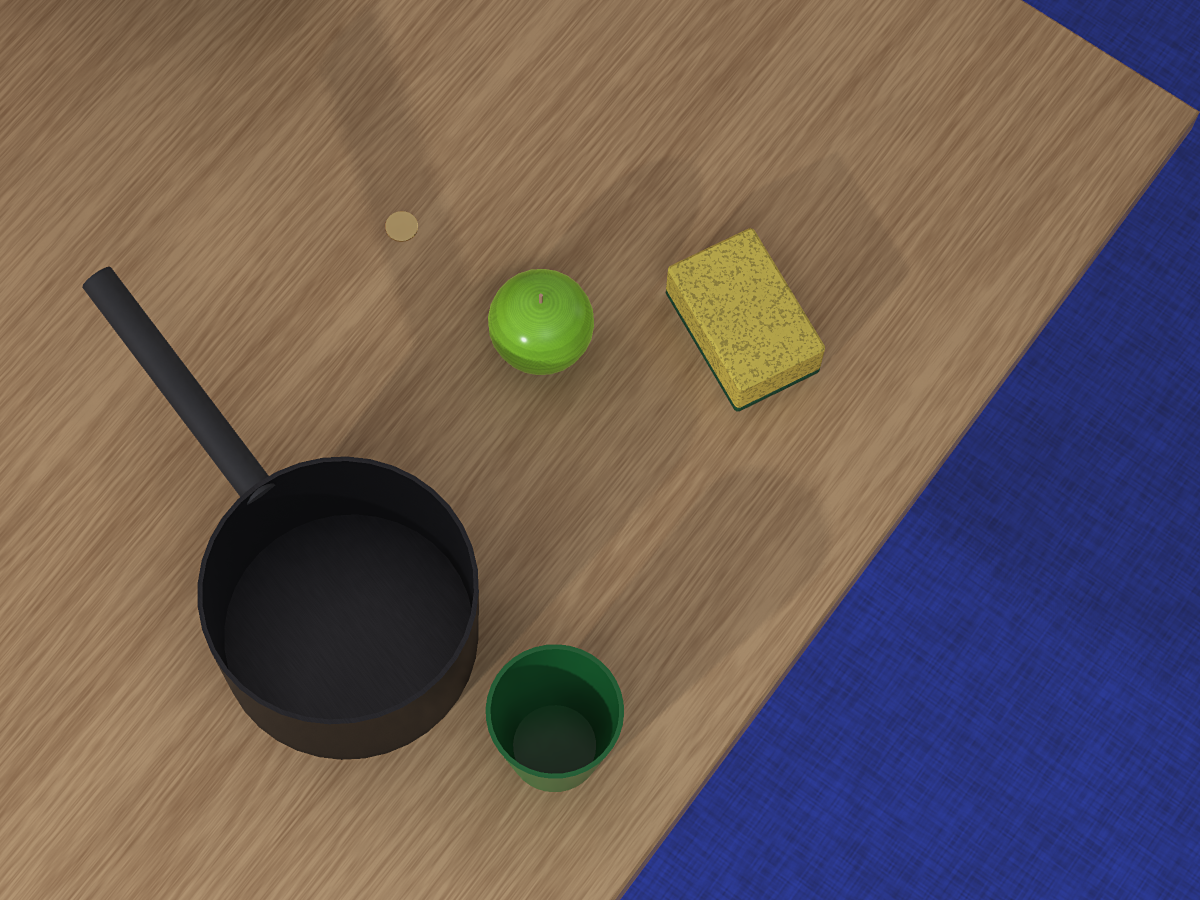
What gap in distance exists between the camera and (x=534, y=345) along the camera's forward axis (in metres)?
1.677

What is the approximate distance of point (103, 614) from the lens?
5.458ft

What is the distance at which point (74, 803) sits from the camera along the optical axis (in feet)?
5.313

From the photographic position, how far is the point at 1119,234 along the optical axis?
2628mm

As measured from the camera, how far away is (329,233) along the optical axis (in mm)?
1763

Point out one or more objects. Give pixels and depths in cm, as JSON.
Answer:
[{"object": "cup", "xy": [554, 715], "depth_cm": 164.1}, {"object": "coin", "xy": [401, 226], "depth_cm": 176.3}]

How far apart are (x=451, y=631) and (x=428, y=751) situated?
0.079m

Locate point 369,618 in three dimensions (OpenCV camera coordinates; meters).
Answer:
(-0.147, 0.108, 1.662)

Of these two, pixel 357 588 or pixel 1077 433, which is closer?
pixel 357 588

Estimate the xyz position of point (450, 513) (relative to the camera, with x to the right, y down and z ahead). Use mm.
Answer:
(-91, 39, 1592)

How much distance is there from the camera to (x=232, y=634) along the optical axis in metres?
1.656

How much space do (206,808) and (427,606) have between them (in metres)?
0.188

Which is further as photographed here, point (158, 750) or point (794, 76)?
point (794, 76)

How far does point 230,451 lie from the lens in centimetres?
159.9

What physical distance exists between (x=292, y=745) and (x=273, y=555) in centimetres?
12.9

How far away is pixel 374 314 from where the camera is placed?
1.742m

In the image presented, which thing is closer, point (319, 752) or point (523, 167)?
point (319, 752)

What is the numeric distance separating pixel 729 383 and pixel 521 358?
0.137 meters
